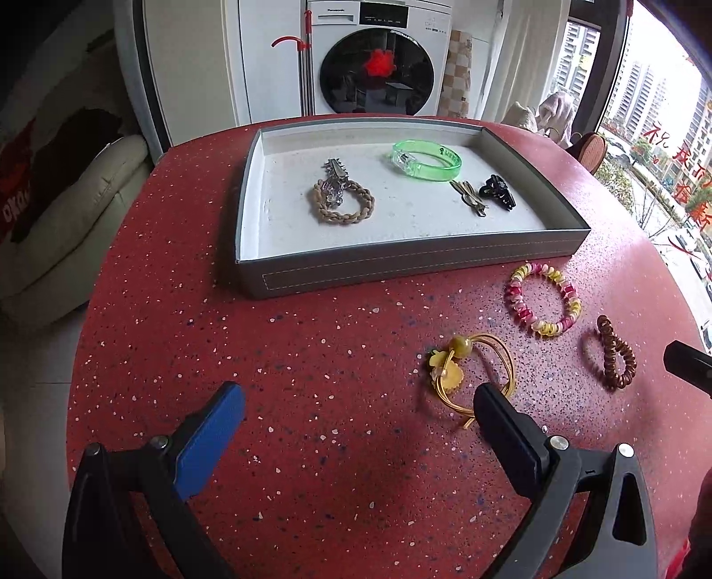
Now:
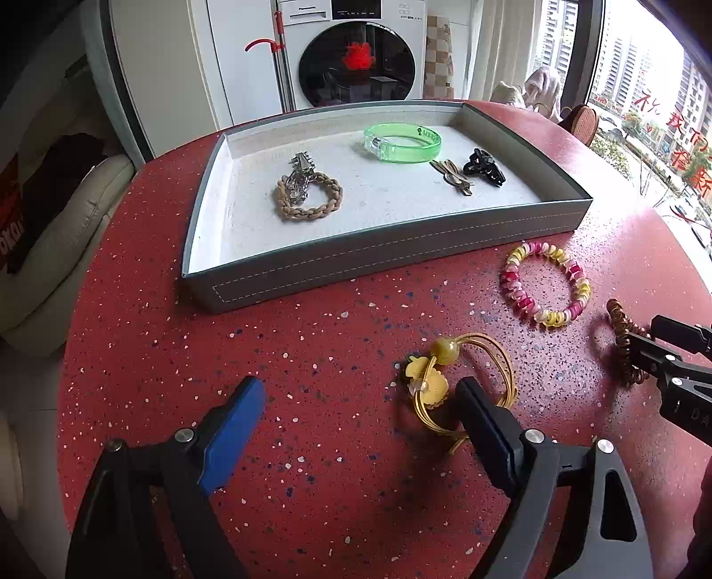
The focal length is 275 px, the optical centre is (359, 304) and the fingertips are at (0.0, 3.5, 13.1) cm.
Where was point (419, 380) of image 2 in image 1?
[440, 368]
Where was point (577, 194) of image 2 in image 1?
[577, 223]
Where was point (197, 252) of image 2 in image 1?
[243, 241]
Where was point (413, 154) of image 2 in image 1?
[436, 173]
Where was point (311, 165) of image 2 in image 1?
[345, 173]
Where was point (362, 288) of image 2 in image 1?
[390, 289]
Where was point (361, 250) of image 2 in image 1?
[391, 258]
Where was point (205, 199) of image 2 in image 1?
[247, 192]
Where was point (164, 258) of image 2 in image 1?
[198, 242]
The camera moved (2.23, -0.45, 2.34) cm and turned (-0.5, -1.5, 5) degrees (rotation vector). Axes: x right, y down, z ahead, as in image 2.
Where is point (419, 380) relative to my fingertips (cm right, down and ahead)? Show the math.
In image 1: (440, 368)
Lens distortion: small
With the camera's turn undone = (440, 368) rotated by (0.5, 1.5, -5) degrees = (453, 358)
Shift in x = 453 - 419 = 34 px
Pixels from centre = 453 - 359 = 94 px
Depth = (focal length · move right - pixels from centre · move ahead) / shift = (275 · 2.23 - 94 · 2.34) / 34 = (613.25 - 219.96) / 34 = 393.29 / 34 = 11.6 cm
Right of the camera ≈ 2.7 cm
Down from the camera ≈ 3.3 cm
From the fingertips = (right, down, depth) - fingertips = (2.7, 3.3, 11.6) - (0.0, 3.5, 13.1) = (2.7, -0.2, -1.5) cm
Between the fingers? maybe
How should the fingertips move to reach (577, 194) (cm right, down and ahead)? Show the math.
In image 1: (577, 223)
Lens distortion: too large to triangulate
Depth by eye ≈ 16.3 cm
Right of the camera ≈ 18.4 cm
Down from the camera ≈ -9.3 cm
From the fingertips = (right, down, depth) - fingertips = (18.4, -9.3, 16.3) - (0.0, 3.5, 13.1) = (18.4, -12.8, 3.2) cm
Between the fingers? no
